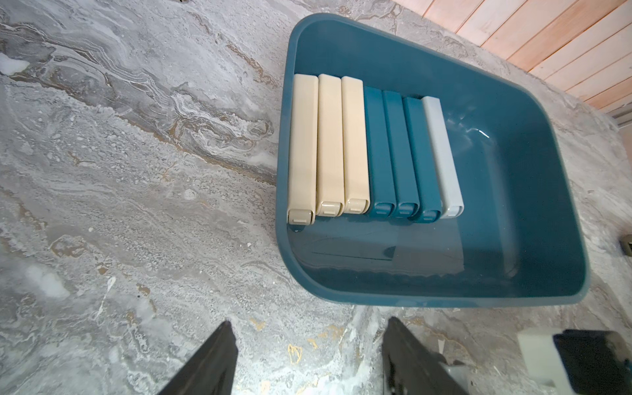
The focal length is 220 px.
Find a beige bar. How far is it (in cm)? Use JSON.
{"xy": [301, 171], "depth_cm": 20.1}
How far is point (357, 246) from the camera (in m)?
0.237
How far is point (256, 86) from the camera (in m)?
0.251
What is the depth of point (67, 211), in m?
0.175
